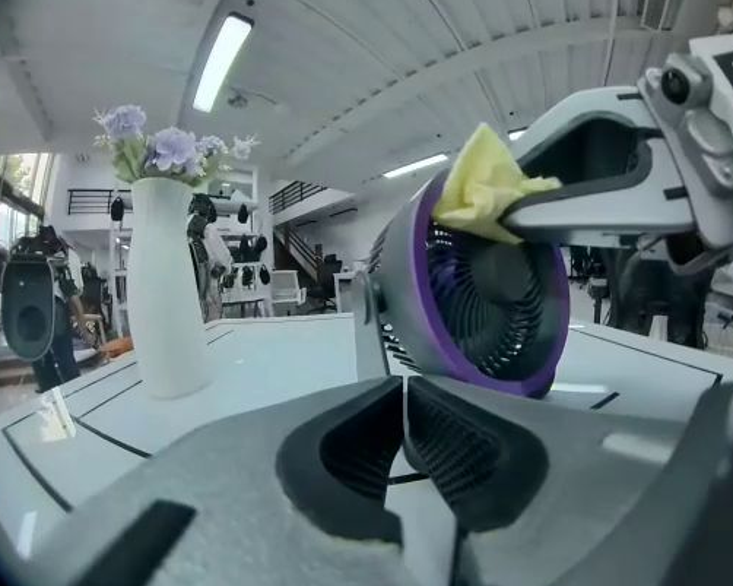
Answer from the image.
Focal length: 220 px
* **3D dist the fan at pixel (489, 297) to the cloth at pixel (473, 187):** 2.7 inches
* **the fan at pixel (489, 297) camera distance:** 4.8 inches
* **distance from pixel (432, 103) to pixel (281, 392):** 124.8 inches
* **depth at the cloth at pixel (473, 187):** 3.8 inches
